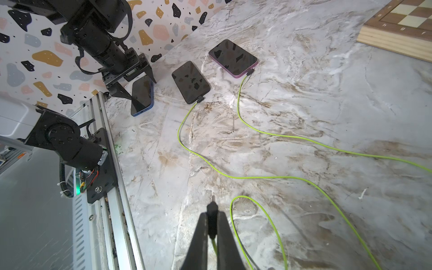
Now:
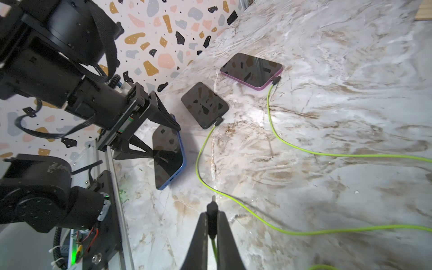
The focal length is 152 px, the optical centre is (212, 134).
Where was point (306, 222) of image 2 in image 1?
[242, 173]
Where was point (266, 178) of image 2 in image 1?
[225, 145]
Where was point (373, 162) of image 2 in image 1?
[291, 141]
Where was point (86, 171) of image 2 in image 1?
[84, 127]
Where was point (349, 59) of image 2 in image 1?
[304, 65]
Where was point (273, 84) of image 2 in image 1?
[247, 74]
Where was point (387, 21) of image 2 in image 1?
[340, 37]
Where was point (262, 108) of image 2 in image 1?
[235, 93]
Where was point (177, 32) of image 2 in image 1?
[173, 4]
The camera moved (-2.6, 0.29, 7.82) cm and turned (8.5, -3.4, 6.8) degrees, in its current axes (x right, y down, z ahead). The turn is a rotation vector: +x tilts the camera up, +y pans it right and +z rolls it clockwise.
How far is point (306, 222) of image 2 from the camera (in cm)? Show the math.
Same point in image 1: (242, 173)
Lens distortion: small, but non-square pixels can throw off triangulation
Estimated depth ≈ 16.3 cm
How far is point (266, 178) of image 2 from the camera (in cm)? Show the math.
Same point in image 1: (225, 145)
Lens distortion: small
Without the rotation = (225, 145) rotated by (-8.5, 3.4, -6.8) degrees = (237, 166)
Parallax in x = 237 - 266 = -29 px
Pixels from centre = 237 - 212 = 25 px
Depth = (focal length * move right - pixels from centre * move ahead) / parallax = (152 * (-2.6) - 25 * 7.82) / (-29) = (-395.2 - 195.5) / (-29) = -590.7 / (-29) = 20.4 cm
